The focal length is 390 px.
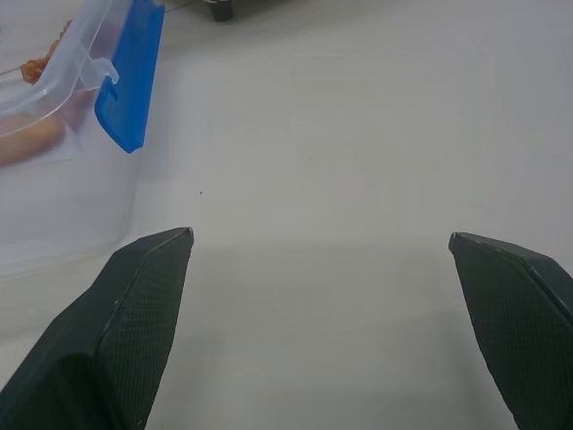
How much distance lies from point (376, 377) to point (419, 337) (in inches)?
0.63

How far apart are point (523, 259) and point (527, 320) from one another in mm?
12

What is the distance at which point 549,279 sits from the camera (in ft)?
0.219

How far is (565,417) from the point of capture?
0.059 meters

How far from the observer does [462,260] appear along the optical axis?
93 millimetres

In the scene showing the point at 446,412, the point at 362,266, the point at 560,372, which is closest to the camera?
the point at 560,372

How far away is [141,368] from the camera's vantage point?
0.069 meters

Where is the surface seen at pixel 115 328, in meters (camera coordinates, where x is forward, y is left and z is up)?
(0.061, 0.027, -0.018)

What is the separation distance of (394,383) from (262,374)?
35 mm

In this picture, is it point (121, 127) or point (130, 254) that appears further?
point (121, 127)

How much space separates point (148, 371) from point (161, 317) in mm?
11

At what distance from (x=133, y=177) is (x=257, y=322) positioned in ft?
0.338

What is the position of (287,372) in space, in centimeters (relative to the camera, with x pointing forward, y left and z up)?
(10.4, 0.0, -4.3)

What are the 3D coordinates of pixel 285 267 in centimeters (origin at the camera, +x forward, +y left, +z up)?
(12.7, 0.0, -1.7)

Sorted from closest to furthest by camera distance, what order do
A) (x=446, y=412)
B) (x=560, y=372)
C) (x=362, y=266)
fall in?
(x=560, y=372) < (x=446, y=412) < (x=362, y=266)

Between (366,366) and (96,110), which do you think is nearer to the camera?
(366,366)

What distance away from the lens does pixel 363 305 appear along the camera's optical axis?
11.3cm

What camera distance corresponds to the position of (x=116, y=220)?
16.1 cm

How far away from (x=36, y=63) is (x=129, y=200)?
129 mm

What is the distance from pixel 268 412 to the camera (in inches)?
3.83

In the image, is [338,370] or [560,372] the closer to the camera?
[560,372]

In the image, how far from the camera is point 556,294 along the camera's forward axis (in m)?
0.064

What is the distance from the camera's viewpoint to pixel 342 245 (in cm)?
13.0
